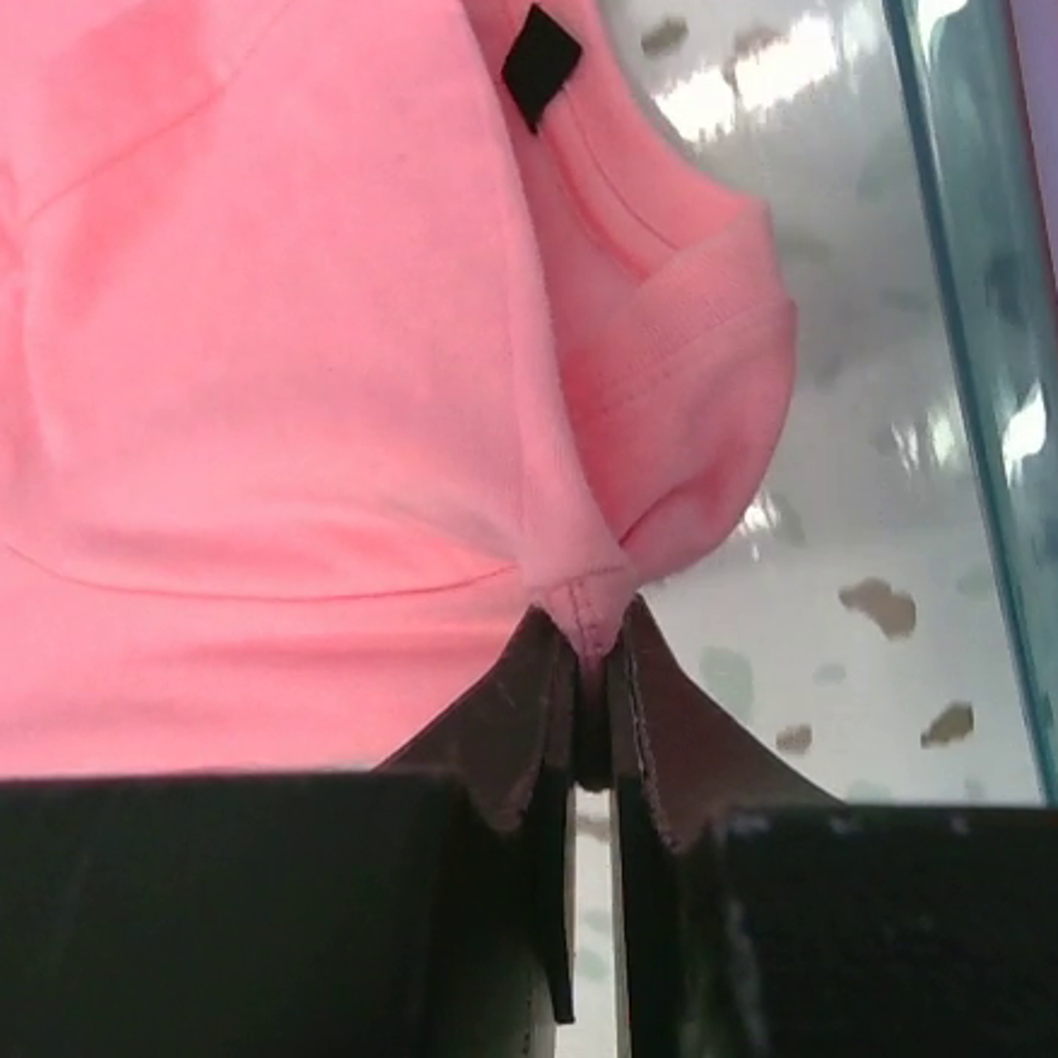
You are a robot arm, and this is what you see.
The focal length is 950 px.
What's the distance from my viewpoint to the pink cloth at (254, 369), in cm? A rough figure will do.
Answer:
22 cm
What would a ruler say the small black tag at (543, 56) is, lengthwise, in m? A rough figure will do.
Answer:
0.02 m
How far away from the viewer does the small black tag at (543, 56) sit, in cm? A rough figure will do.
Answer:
20 cm
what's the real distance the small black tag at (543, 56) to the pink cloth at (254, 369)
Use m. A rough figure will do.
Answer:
0.09 m
